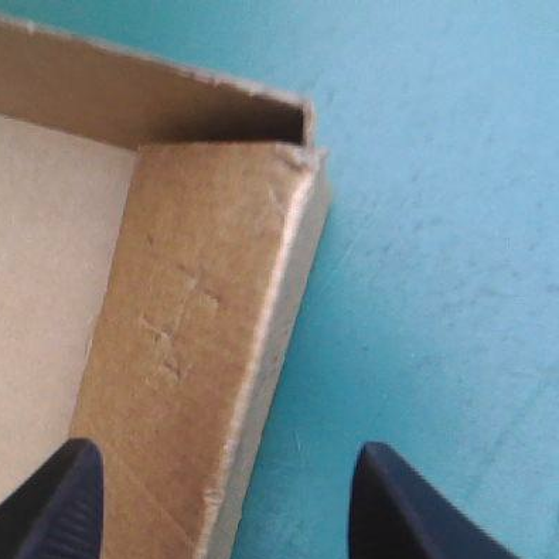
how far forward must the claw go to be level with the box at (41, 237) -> 16.0 centimetres
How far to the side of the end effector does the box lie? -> left: 7.0 centimetres
